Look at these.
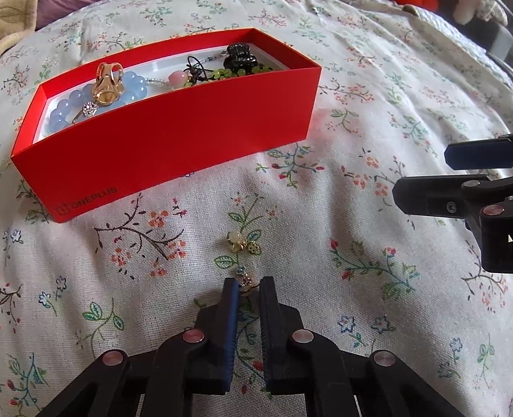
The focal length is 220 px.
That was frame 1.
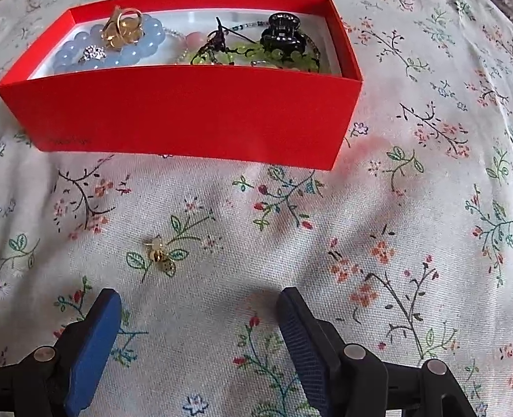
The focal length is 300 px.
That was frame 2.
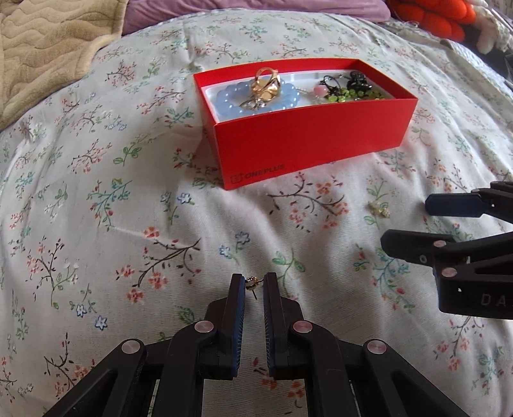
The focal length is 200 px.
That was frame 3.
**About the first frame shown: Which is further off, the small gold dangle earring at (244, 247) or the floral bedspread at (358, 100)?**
The floral bedspread, by depth.

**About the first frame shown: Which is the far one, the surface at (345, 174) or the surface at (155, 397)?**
the surface at (345, 174)

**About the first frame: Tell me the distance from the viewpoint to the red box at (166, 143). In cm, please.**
The red box at (166, 143) sits about 12.9 cm away.

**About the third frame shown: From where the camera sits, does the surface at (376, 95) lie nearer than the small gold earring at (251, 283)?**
no

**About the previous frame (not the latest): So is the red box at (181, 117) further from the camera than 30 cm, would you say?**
no

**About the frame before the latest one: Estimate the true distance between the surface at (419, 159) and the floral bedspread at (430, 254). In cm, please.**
Just about 5.6 cm.

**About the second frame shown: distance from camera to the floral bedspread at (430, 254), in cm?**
I'd estimate 12.6 cm.

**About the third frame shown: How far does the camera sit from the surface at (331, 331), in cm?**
I'd estimate 11.8 cm.

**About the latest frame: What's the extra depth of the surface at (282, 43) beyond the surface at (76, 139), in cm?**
By about 9.6 cm.

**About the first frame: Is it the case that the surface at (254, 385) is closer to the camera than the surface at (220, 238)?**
yes

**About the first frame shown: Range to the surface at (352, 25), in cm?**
It's 33.6 cm away.

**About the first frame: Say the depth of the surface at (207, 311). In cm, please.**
Depth: 9.6 cm.

